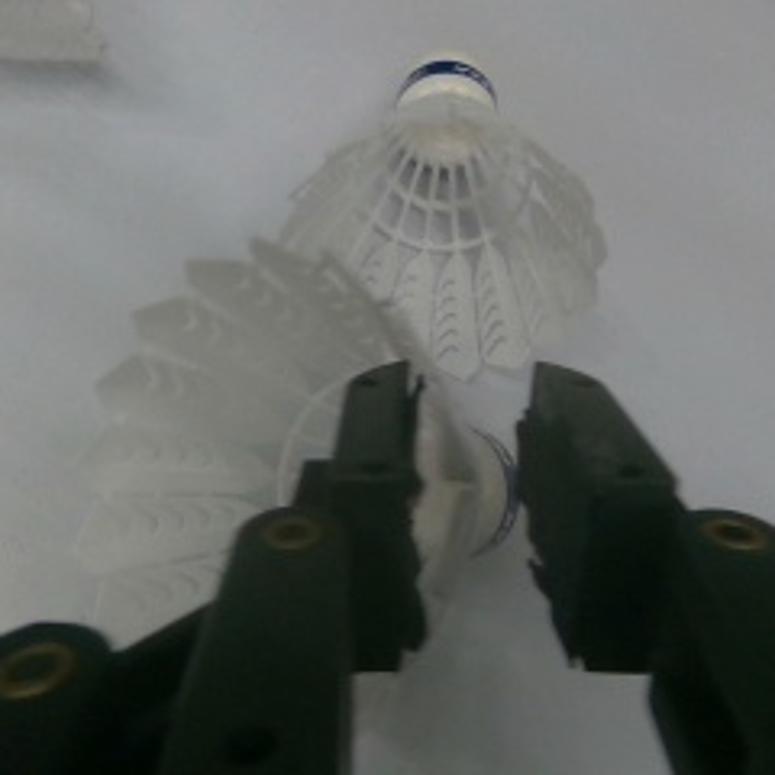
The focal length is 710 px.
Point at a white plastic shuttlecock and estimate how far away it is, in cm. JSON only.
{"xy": [450, 214], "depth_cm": 17.2}
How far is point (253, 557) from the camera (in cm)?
6.8
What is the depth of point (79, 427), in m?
0.14
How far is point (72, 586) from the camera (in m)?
0.13
